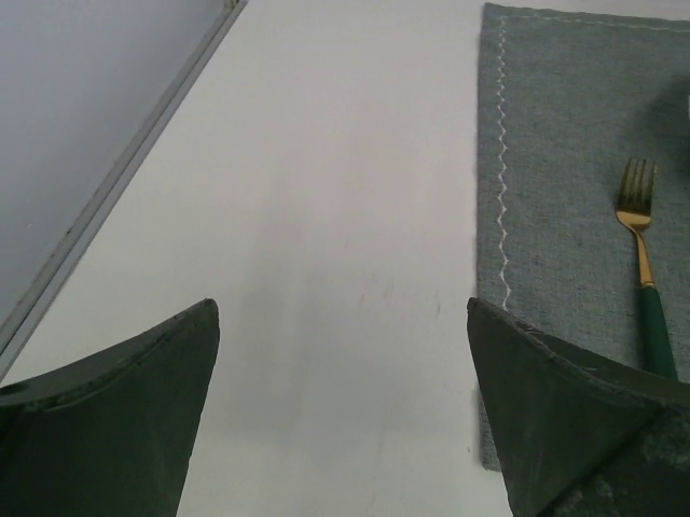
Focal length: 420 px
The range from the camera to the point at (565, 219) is 12.1 in.
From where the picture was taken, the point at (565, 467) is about 3.3 in away.
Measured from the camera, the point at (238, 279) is 11.1 in away.
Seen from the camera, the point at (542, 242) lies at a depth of 11.6 in.
